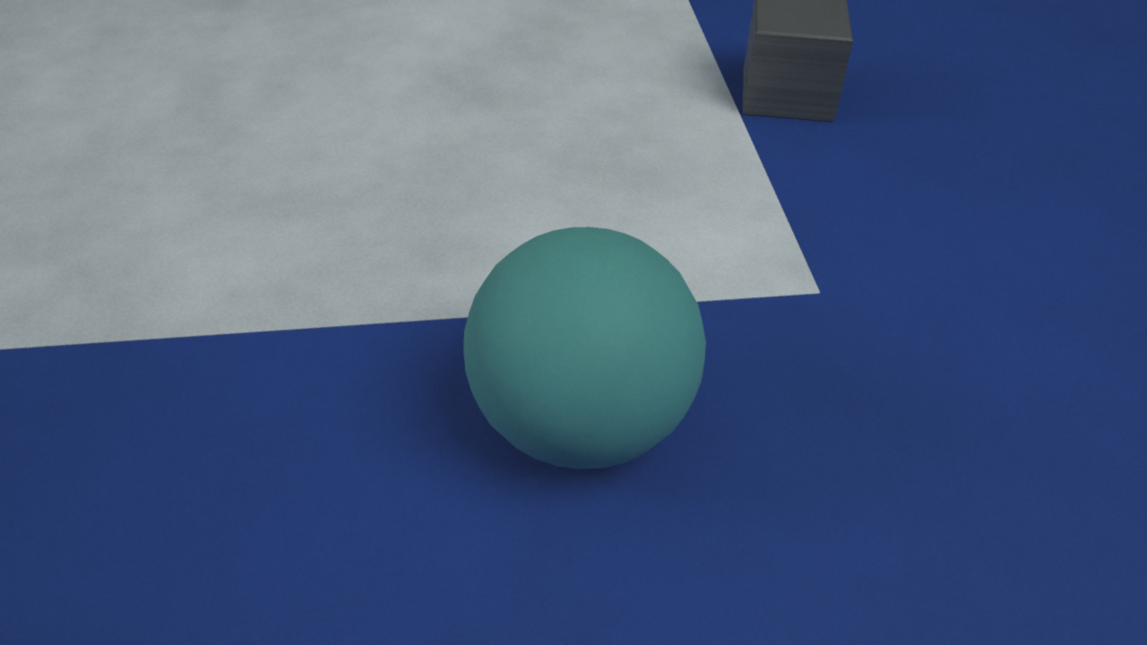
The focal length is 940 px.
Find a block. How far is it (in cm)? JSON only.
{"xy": [797, 58], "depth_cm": 33.3}
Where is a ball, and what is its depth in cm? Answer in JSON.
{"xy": [584, 348], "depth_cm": 19.5}
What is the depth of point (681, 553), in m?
0.216
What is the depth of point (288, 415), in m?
0.244
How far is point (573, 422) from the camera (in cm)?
20.0
